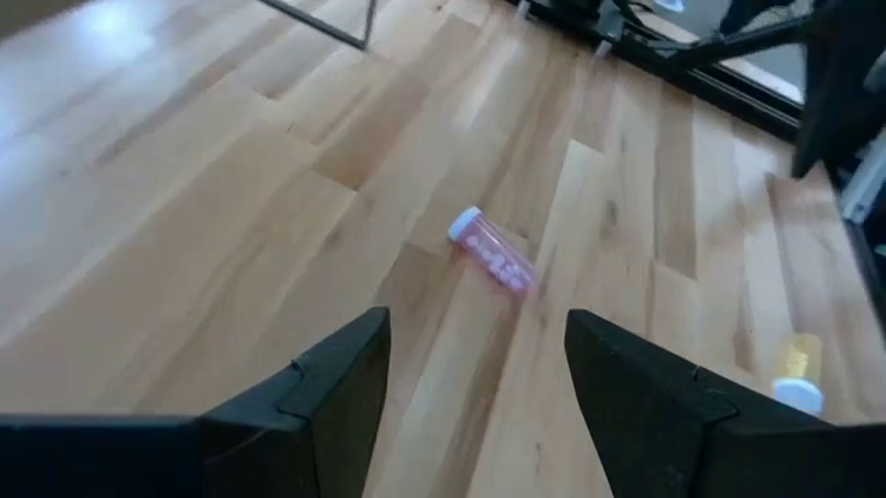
- Scanning the photo bottom row first and moving up, which gets encountered later, the pink pill bottle seen at 475,233 or the white cap seen at 795,392?
- the pink pill bottle
- Scanning the image right to left, which of the pink pill bottle seen at 475,233 or the white cap seen at 795,392 would the arm reach last?
- the pink pill bottle
- Suppose the pink pill bottle seen at 475,233 gets carried past the white cap seen at 795,392 to its far side. Would it go right or left across the image?
- right
